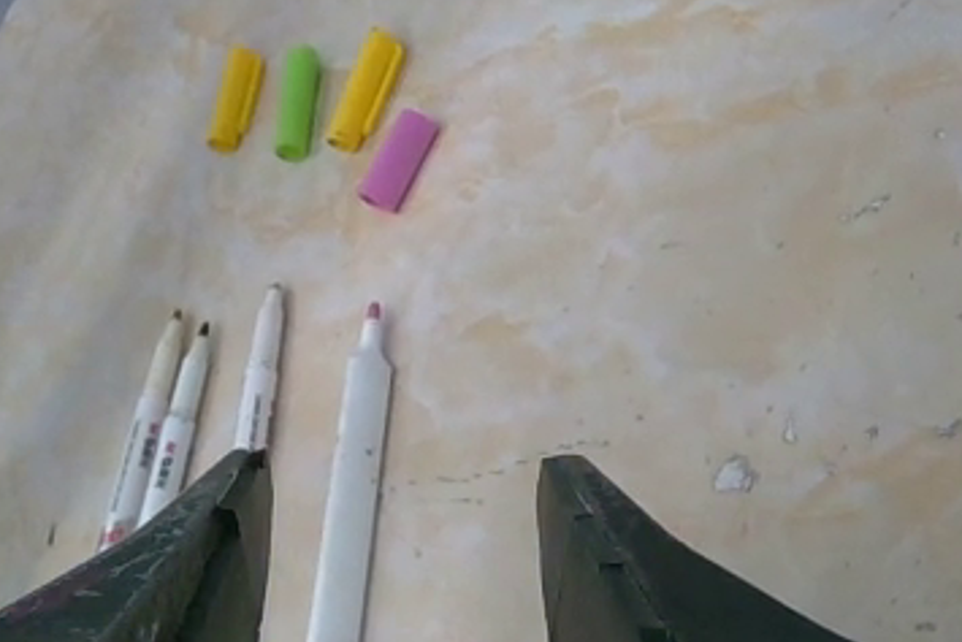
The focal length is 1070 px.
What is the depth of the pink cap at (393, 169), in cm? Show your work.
True span ≈ 3.2 cm
Edges: (375, 207), (421, 115)
Apparent span = sqrt((421 - 375)^2 + (207 - 115)^2) = 103 px
Distance from the camera = focal length * true span / apparent span = 1070 * 3.2 / 103 = 33.2 cm
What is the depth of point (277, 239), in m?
0.353
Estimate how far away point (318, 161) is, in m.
0.356
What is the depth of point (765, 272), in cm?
23.8
